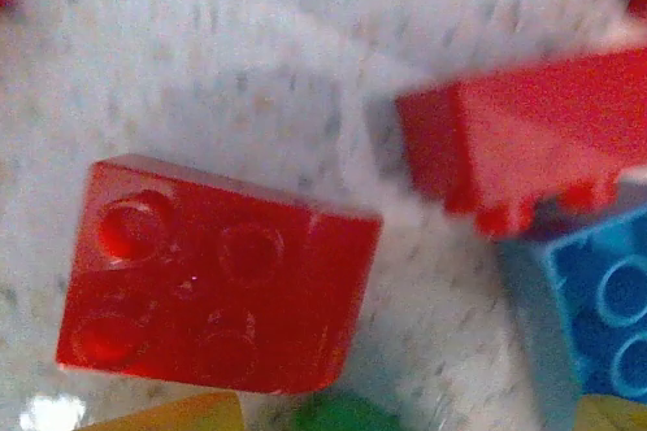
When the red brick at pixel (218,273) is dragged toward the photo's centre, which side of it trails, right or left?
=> left
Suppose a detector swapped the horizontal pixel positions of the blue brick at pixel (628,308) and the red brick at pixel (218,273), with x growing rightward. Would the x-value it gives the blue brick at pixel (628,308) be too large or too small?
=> too small
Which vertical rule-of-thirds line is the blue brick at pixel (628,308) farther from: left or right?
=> left
